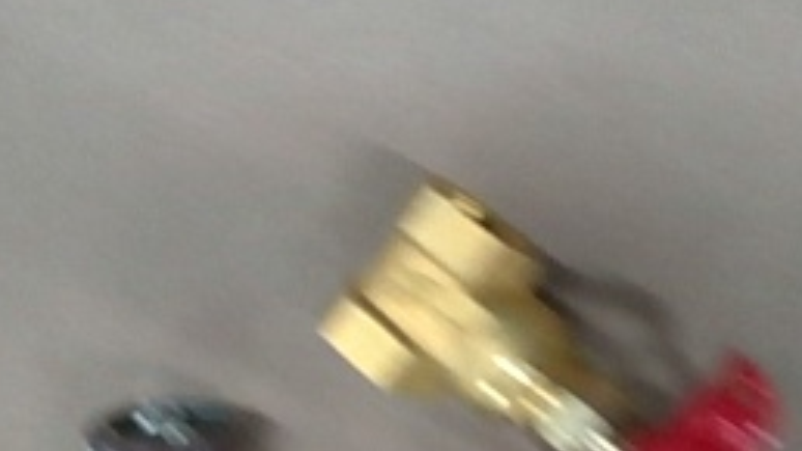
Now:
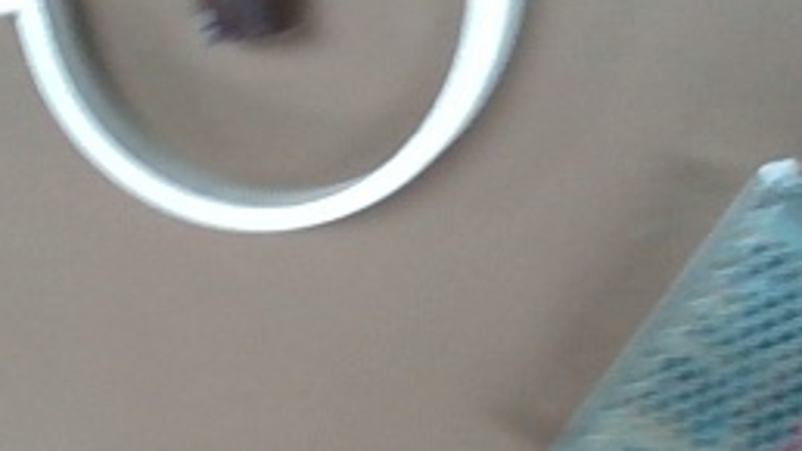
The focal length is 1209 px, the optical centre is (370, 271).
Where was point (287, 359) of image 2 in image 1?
out of view
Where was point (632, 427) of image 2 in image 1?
out of view
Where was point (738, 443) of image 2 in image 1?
out of view
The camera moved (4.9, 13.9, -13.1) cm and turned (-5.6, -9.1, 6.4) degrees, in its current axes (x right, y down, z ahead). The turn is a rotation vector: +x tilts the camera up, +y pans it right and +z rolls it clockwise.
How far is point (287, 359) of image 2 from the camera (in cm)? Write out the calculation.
Match in image 1: out of view, so can't triangulate
Depth by eye ~ 42.5 cm
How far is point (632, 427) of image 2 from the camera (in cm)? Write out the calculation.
Match in image 1: out of view, so can't triangulate
Depth by eye ~ 36.1 cm
